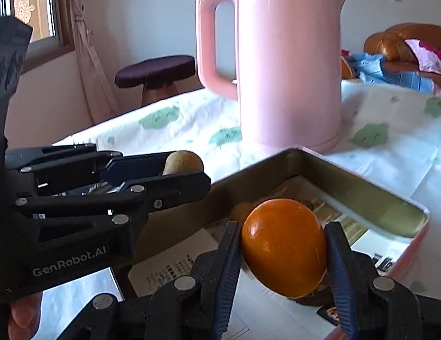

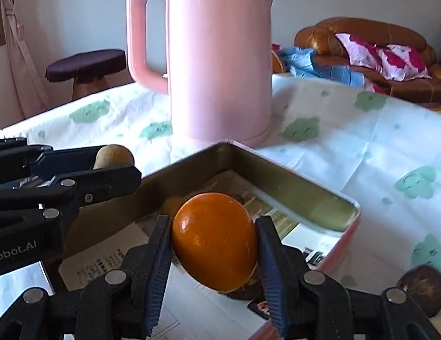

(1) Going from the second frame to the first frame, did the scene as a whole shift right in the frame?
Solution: Yes.
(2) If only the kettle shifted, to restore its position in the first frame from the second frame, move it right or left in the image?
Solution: Right.
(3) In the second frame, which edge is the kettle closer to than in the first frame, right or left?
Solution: Left.
